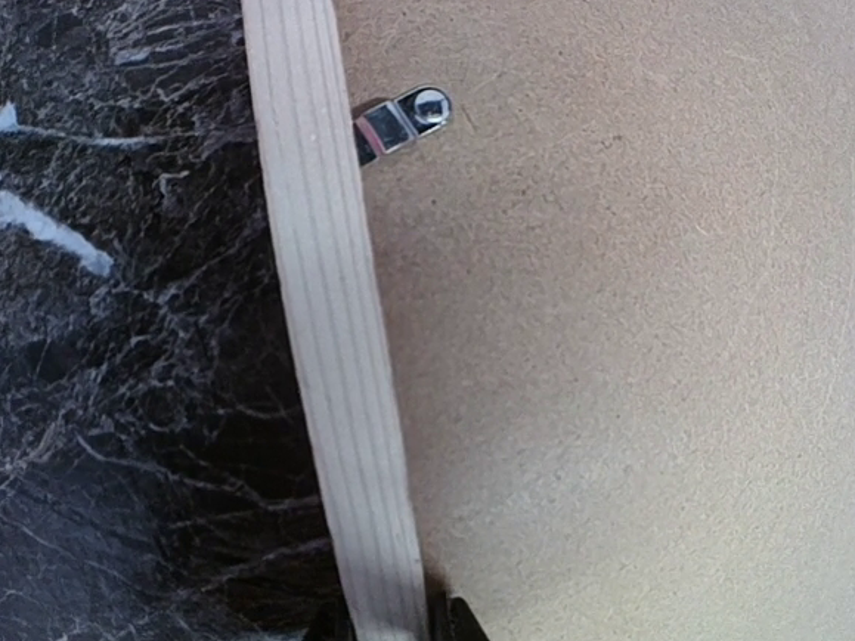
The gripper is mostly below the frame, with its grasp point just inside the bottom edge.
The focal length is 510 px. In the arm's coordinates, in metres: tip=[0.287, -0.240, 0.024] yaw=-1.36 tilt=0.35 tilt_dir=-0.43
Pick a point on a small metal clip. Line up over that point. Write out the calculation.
Small metal clip: at (397, 121)
Going straight down, the gripper lands at: (394, 620)
Gap right in the image: about 0.004 m
Gap up in the image: about 0.096 m
Image right, in the arm's axes = (cos(yaw), sin(yaw)) = (cos(-1.36), sin(-1.36)) = (0.209, -0.978)
Image up, in the arm's axes = (-sin(yaw), cos(yaw)) = (0.978, 0.209)
Move = gap right * image right + gap up * image up = 0.004 * (0.209, -0.978) + 0.096 * (0.978, 0.209) = (0.095, 0.016) m
Goal = tip + move = (0.287, -0.240) + (0.095, 0.016) = (0.382, -0.224) m
Length of the move = sqrt(0.095^2 + 0.016^2) = 0.096 m
Lined up to begin with (within 0.02 m)? 0.096 >= 0.02, so no
